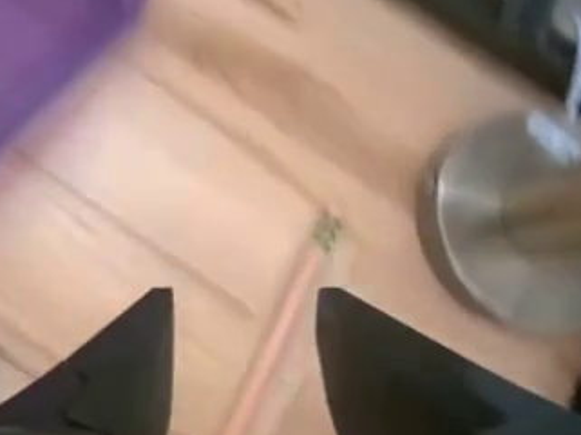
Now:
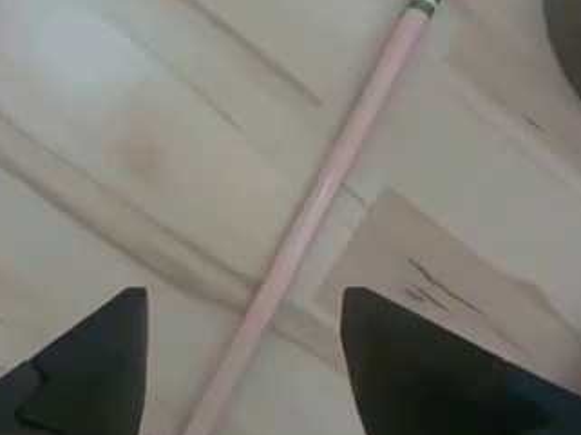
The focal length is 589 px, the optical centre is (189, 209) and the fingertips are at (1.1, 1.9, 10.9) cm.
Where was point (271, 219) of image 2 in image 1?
[219, 403]
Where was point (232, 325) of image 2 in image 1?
out of view
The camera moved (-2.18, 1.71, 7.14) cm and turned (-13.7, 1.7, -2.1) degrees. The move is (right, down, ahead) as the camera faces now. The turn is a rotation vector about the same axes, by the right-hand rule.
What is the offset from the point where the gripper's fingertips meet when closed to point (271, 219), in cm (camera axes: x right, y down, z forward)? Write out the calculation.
Match in image 1: (219, 403)
Lens distortion: small
Corrected for the turn = (219, 403) rotated by (13.7, -1.7, 2.1) degrees = (196, 256)
Parallax in x = 196 − 271 = -75 px
Pixels from centre = 196 − 189 = 7 px
Depth = (focal length × move right − pixels from centre × move ahead) / parallax = (589 × (-2.18) − 7 × 7.14) / (-75) = (-1284.02 − 49.98) / (-75) = -1334 / (-75) = 17.8 cm
Right of the camera = (x − centre x) × depth / focal length = (271 − 189) × 17.8 / 589 = 2.5 cm
Down from the camera = (y − centre y) × depth / focal length = (219 − 209) × 17.8 / 589 = 0.3 cm
Offset = (right, down, depth) − fingertips = (2.5, 0.3, 17.8) − (1.1, 1.9, 10.9) = (1.4, -1.6, 6.9) cm
Between the fingers? no
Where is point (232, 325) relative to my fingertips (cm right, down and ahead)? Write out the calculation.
Match in image 1: out of view, so can't triangulate
Depth ≈ 17.6 cm
Right of the camera = (x − centre x) × depth / focal length = (232 − 189) × 17.6 / 589 = 1.3 cm
Down from the camera = (y − centre y) × depth / focal length = (325 − 209) × 17.6 / 589 = 3.5 cm
Offset = (right, down, depth) − fingertips = (1.3, 3.5, 17.6) − (1.1, 1.9, 10.9) = (0.2, 1.6, 6.7) cm
Between the fingers? no
